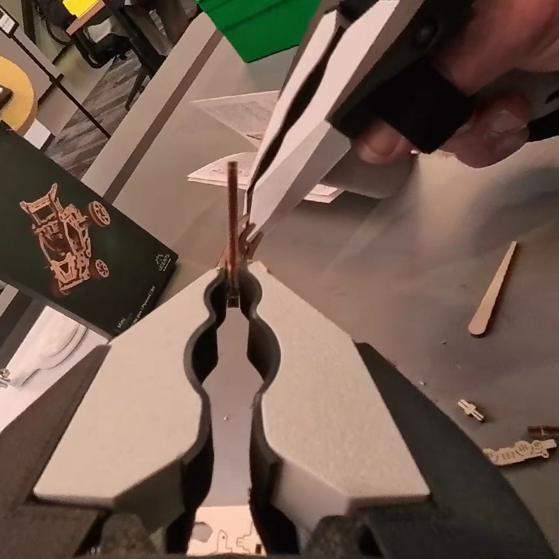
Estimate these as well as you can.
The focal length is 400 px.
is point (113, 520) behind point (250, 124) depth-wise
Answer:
No.
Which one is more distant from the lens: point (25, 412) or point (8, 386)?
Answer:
Point (8, 386).
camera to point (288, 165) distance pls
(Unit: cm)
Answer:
16.7 cm.
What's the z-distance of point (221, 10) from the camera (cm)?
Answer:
49.5 cm.
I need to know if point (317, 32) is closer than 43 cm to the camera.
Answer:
Yes.
